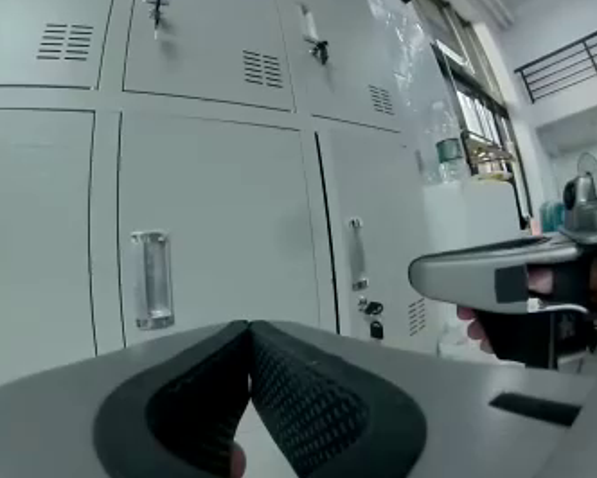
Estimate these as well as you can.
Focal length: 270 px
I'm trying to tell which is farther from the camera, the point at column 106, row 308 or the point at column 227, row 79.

The point at column 227, row 79.

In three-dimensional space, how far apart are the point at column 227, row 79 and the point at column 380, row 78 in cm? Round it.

Approximately 38 cm.

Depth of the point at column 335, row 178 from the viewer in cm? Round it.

Approximately 43 cm.

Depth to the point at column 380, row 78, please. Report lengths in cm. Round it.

Approximately 54 cm.

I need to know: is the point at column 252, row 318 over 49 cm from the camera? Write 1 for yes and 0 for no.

0

